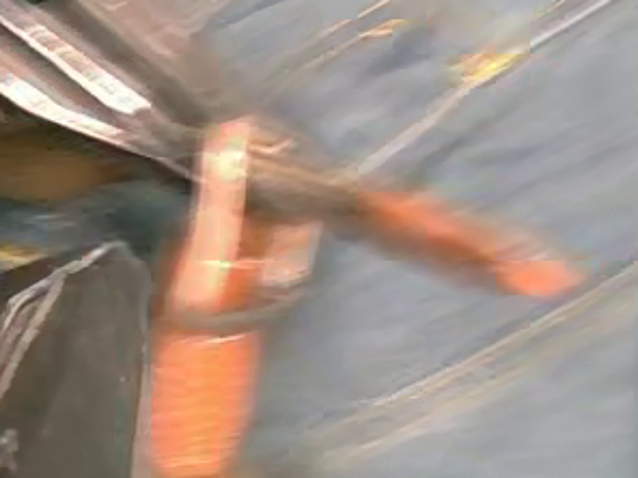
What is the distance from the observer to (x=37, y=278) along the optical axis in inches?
3.27

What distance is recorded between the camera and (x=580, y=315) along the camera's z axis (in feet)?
0.790

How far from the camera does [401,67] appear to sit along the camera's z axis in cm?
25.8

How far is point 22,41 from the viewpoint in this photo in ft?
0.488

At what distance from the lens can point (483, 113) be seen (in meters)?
0.257

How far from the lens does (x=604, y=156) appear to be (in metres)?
0.259

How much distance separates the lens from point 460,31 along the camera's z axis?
26.6cm

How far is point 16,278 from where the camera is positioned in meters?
0.085

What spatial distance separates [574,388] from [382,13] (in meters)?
0.128

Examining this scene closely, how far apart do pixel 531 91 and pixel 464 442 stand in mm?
112

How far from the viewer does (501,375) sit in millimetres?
230

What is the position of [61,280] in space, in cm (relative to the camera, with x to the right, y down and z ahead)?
(-2.4, 0.4, 8.2)

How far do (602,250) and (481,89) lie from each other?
6.1cm

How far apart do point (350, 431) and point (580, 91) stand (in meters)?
0.132

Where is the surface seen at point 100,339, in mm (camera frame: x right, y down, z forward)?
(-22, 10, 86)

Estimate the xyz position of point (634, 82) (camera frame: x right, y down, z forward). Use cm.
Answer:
(10.3, -5.1, 27.0)

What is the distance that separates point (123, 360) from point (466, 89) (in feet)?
0.613
